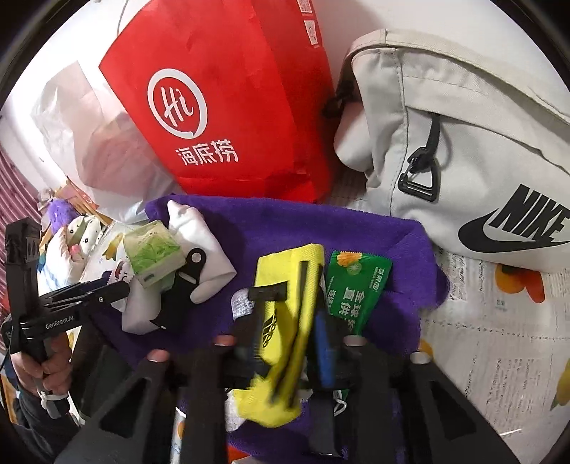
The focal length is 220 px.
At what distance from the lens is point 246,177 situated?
0.713 ft

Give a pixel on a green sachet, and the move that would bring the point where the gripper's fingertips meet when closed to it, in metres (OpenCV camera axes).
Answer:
[356, 289], offset (0.050, -0.001, 0.031)

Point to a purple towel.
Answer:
(285,221)

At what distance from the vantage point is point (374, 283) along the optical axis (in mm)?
156

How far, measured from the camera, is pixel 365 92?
0.413 feet

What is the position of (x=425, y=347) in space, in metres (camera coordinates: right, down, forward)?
(0.109, 0.084, 0.136)

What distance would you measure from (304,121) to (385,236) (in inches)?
4.55

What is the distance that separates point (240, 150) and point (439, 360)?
25.1 centimetres

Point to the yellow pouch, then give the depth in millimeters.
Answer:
[285, 321], 108 millimeters

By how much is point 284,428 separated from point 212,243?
0.18 m

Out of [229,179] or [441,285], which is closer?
[441,285]

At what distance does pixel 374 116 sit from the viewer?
0.14 m

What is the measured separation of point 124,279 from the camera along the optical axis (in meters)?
0.19

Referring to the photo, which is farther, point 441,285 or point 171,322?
point 171,322

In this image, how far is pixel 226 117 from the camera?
160mm

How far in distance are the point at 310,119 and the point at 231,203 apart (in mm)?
122

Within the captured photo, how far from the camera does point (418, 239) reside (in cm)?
15.0

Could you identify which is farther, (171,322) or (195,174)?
(195,174)

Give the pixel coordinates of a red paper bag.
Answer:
[228, 107]

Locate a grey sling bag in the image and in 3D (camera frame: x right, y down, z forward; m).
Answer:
(463,143), at (0.114, -0.065, 0.099)

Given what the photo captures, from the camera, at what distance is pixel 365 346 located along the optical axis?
0.08m

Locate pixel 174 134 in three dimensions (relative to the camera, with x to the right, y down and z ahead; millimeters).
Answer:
(-128, -120, 197)

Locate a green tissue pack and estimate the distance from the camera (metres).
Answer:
[153, 253], 0.177 metres
